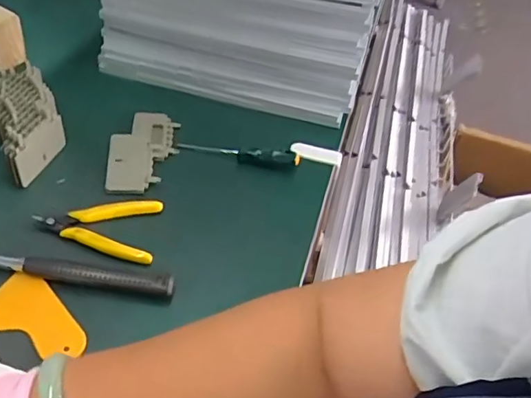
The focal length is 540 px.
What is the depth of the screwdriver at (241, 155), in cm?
62.8
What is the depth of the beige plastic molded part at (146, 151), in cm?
62.1
